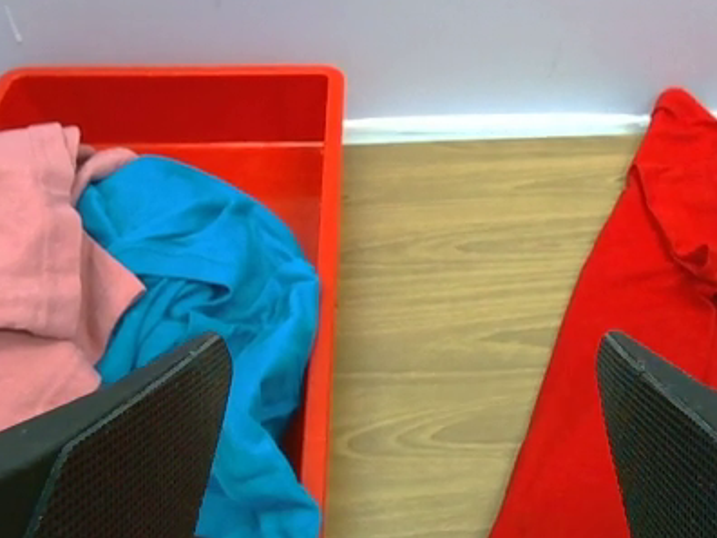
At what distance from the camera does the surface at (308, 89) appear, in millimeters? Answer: 634 millimeters
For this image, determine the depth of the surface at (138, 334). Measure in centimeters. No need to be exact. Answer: 43 centimeters
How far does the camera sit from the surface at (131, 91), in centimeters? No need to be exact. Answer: 64 centimeters
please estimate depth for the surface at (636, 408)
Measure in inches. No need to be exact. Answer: 5 inches
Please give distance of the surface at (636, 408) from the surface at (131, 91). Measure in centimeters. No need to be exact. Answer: 60 centimeters
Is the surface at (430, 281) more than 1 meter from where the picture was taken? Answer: No
